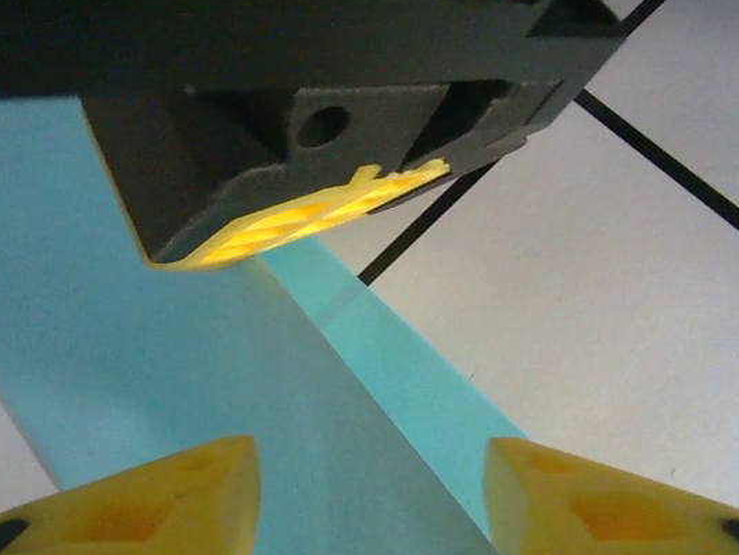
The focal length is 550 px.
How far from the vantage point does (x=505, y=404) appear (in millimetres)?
125

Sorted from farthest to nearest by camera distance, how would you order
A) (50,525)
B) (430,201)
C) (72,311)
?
(72,311), (430,201), (50,525)

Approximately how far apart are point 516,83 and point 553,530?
0.175ft

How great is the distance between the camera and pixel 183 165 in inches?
2.37

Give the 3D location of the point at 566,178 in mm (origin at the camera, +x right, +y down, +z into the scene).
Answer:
(46, -23, 129)

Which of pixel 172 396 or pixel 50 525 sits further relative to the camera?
pixel 172 396

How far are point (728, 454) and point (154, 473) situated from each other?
109 millimetres

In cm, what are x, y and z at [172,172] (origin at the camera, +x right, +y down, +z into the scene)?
(-2.3, -1.2, 6.3)

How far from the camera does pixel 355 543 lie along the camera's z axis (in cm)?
12.9

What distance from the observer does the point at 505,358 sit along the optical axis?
0.126 metres

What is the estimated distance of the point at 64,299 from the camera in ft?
0.537

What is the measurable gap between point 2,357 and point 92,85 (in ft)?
0.562

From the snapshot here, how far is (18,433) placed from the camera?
0.525ft

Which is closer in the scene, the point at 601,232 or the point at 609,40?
the point at 609,40

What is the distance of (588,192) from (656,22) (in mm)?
45

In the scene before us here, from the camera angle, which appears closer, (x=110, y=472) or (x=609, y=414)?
(x=609, y=414)

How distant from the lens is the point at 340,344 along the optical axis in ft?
0.452

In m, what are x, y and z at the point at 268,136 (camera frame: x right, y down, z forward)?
(-0.010, -0.014, 0.055)

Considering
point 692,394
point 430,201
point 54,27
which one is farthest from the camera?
point 430,201

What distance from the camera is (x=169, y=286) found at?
154mm

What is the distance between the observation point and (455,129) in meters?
0.064

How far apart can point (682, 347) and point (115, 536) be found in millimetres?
111

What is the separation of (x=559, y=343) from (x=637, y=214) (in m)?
0.034
